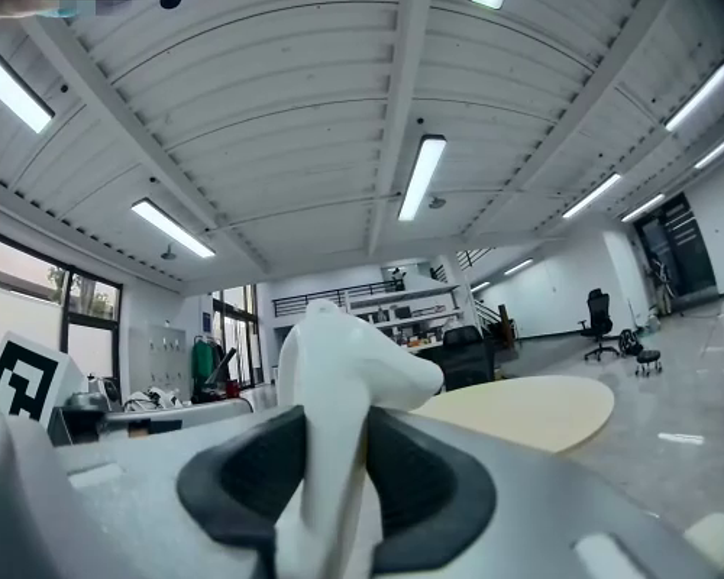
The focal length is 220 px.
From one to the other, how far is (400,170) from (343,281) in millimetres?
3589

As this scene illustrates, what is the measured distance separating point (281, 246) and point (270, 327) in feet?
8.82

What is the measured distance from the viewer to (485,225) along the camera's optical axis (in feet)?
10.97

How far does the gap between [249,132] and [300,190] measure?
2.834 feet

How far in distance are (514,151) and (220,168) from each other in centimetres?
312.7

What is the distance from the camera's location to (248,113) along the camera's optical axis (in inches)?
48.37

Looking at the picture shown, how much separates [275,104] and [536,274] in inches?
233.99

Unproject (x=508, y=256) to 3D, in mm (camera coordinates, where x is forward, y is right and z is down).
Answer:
(4776, 3551, -801)

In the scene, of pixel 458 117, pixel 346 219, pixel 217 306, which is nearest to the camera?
pixel 458 117

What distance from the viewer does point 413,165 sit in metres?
1.75

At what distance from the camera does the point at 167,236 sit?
2174mm

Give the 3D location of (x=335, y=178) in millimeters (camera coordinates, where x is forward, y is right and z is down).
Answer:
(2169, -269, -1184)

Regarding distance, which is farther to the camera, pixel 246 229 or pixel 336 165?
pixel 246 229

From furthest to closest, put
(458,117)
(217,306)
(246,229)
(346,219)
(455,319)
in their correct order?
(217,306) → (455,319) → (346,219) → (246,229) → (458,117)

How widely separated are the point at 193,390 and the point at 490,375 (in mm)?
4655

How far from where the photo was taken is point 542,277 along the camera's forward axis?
4.46 metres

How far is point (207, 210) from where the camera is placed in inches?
74.53

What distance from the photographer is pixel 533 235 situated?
4208 millimetres

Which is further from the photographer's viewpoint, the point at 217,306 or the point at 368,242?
the point at 217,306

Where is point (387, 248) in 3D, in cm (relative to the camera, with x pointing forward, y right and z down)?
(391.8, 46.3, -74.9)

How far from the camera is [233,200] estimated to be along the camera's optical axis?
6.713 ft

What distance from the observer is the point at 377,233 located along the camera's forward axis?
10.189 feet

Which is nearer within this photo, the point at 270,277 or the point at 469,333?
the point at 469,333
